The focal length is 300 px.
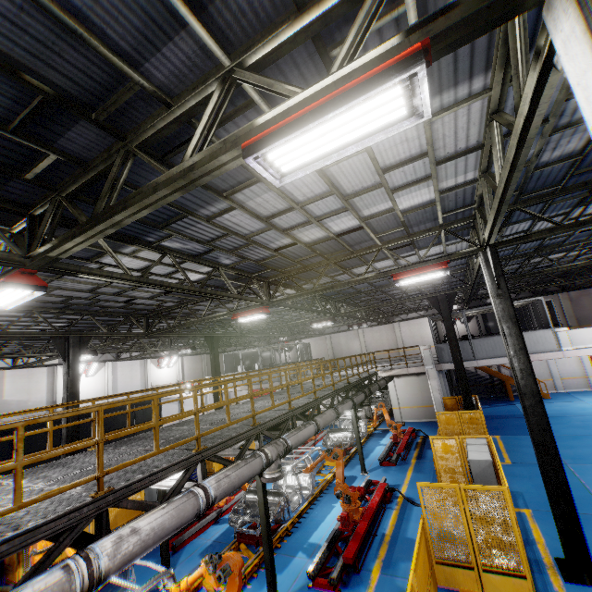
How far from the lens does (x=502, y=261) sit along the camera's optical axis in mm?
14688

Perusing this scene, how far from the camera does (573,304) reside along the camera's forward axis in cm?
2481

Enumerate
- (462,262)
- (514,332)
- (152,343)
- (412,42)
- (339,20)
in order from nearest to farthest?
(412,42), (339,20), (514,332), (462,262), (152,343)

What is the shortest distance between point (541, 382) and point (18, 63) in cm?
3149

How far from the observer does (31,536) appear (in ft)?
12.3

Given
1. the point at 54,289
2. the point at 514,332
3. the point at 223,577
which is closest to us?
the point at 223,577

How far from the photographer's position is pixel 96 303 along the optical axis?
1231 centimetres

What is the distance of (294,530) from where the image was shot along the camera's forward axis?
10.3 metres

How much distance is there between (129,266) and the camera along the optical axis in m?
8.92

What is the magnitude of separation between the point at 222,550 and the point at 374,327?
1018 inches

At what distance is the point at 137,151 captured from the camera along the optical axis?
3969 mm

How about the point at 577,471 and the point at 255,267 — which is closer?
the point at 255,267

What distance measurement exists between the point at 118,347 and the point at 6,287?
25.4m

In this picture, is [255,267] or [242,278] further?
[242,278]

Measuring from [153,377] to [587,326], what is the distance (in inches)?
1586

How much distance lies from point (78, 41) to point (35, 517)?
583cm

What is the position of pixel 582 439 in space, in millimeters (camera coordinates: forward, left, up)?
(14391, -13918, -6993)

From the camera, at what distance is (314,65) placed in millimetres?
3572

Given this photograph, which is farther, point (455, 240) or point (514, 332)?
point (455, 240)

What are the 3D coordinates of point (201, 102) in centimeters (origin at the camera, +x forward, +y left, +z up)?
(367, 118, 240)

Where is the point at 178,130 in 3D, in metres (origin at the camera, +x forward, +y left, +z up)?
(4.23, 1.69, 2.36)

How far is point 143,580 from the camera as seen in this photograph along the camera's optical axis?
350 inches

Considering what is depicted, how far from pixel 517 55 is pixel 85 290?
12.4 metres
